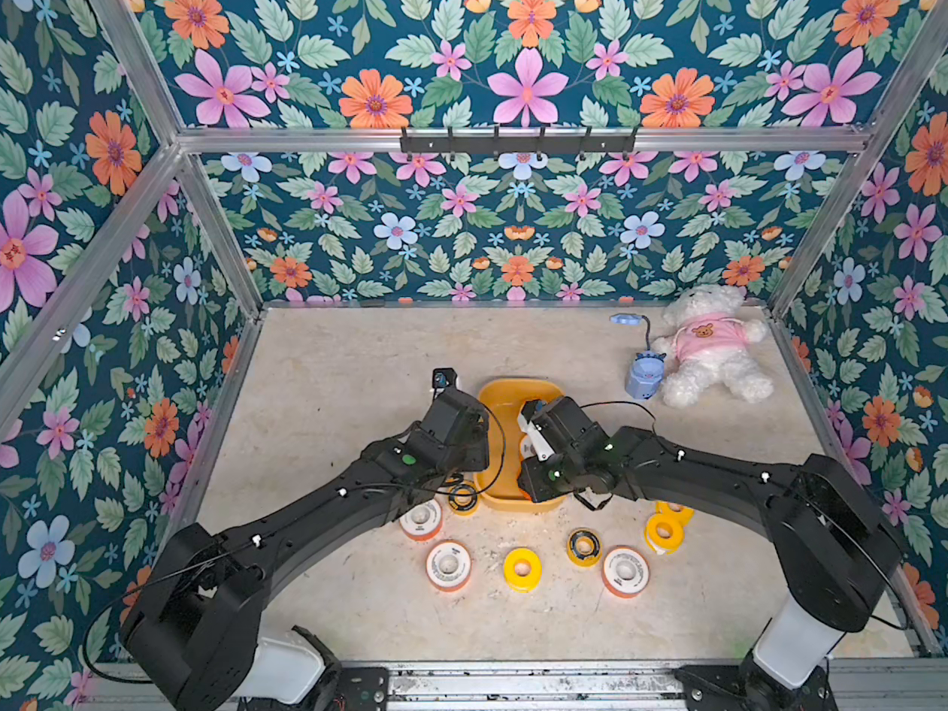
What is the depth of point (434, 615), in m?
0.824
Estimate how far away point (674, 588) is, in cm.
84.8
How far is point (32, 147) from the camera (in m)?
0.681
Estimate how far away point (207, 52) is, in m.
0.848
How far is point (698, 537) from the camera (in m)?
0.889
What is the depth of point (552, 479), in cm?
78.1
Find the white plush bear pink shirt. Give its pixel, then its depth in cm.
(708, 340), 105.1 cm
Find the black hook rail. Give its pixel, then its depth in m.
(448, 145), 0.937 m
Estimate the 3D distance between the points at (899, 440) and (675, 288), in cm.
50.8
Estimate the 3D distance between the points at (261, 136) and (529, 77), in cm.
46.9
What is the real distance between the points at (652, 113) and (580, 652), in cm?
85.9
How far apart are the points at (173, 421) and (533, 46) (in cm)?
88.1
